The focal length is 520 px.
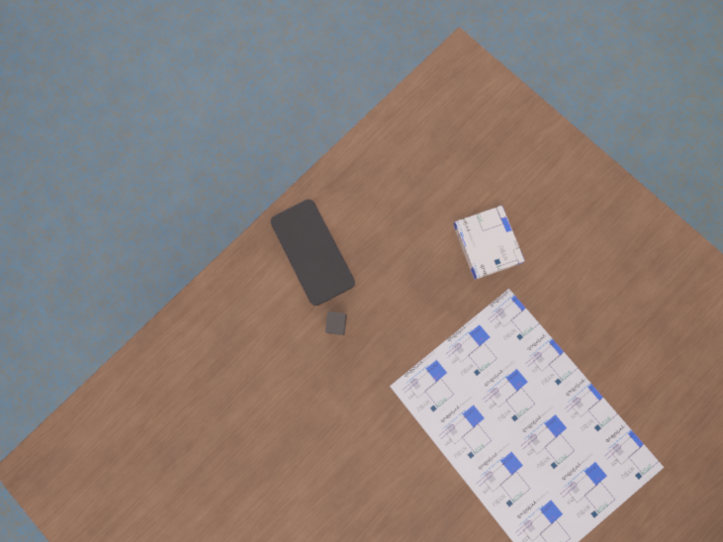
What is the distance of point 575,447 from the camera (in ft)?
2.245

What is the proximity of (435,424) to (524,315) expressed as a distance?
190mm

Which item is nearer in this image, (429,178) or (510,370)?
(510,370)

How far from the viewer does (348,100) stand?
5.602ft

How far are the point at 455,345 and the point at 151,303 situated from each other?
1.192 meters

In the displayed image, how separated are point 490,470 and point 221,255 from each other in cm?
46.5

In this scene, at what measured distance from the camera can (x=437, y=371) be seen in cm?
70.6

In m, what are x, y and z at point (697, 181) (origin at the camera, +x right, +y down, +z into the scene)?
(1.031, -0.275, 1.626)

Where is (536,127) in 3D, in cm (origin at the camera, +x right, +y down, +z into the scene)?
(25.1, -20.7, 75.9)

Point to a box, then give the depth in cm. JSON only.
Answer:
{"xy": [488, 242], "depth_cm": 71.3}

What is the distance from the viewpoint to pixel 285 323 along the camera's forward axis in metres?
0.723

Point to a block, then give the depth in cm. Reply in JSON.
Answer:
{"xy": [335, 322], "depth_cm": 69.2}

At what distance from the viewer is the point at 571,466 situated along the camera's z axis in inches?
26.79

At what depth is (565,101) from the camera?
66.26 inches

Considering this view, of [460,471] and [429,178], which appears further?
[429,178]

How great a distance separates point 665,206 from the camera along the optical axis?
2.409 feet

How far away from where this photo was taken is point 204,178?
66.08 inches

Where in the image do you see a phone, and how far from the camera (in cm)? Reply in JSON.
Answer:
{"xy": [313, 252], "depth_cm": 73.0}

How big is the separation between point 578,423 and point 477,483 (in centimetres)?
15.3
